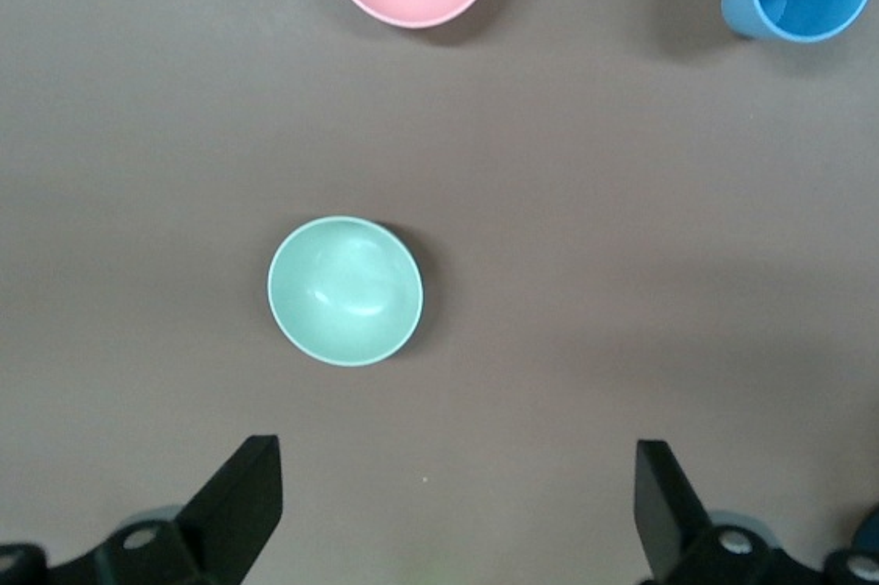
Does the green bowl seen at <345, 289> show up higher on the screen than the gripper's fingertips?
yes
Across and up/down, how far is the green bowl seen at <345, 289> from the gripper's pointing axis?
left: 135 millimetres and down: 41 millimetres
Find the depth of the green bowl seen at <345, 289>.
about 572 millimetres
